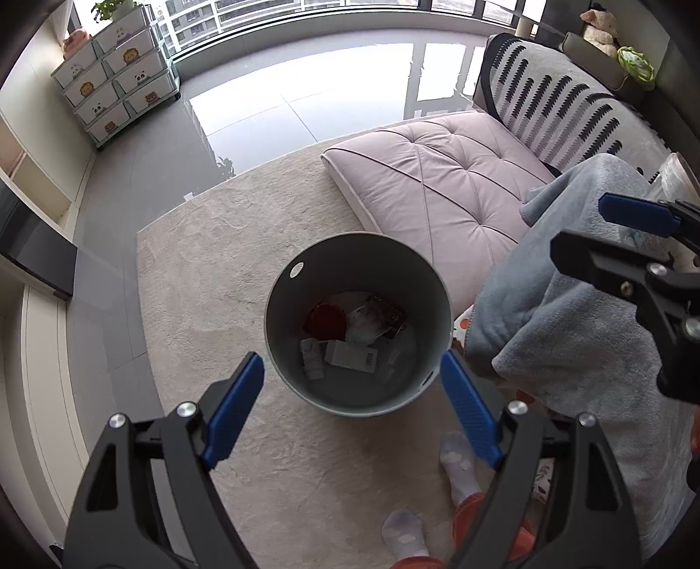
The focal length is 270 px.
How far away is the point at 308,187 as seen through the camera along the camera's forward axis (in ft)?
2.387

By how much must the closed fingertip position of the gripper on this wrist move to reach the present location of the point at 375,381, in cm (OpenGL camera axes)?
(4.8, -15.8, -37.9)

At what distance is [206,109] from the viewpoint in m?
0.993

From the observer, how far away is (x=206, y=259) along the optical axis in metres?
0.651

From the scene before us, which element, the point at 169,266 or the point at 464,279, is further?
the point at 169,266

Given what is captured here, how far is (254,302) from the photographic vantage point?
1.987 ft

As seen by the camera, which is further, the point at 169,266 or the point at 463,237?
the point at 169,266

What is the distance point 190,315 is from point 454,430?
0.685 metres

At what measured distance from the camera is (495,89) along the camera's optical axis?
2.125 feet

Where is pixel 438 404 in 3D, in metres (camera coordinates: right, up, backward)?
(0.186, -0.257, -0.513)

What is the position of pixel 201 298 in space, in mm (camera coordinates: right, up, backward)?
(-386, -36, -610)

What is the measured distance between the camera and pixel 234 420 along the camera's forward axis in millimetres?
83

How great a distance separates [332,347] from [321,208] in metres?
0.374

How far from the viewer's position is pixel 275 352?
0.299 meters

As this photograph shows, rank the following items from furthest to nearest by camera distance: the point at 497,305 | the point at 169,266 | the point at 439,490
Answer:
the point at 169,266 > the point at 439,490 > the point at 497,305

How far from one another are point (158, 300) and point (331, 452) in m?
0.599

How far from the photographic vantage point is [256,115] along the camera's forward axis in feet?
3.024

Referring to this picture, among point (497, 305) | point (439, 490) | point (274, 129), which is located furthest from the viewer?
point (274, 129)

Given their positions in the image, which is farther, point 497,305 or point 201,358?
point 201,358

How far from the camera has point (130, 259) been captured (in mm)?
675

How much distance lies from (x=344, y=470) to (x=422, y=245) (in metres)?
0.504

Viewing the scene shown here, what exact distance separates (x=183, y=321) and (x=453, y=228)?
692 millimetres

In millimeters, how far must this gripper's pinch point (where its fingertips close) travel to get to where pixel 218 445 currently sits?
78

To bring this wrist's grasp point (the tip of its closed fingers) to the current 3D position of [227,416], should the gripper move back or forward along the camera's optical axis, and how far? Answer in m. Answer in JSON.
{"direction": "back", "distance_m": 0.052}

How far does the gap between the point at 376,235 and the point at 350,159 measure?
0.388 m

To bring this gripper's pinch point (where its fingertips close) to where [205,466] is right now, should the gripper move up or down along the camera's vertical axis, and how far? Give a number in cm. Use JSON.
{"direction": "down", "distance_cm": 1.9}

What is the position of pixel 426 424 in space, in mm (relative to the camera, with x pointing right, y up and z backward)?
(160, -298, -498)
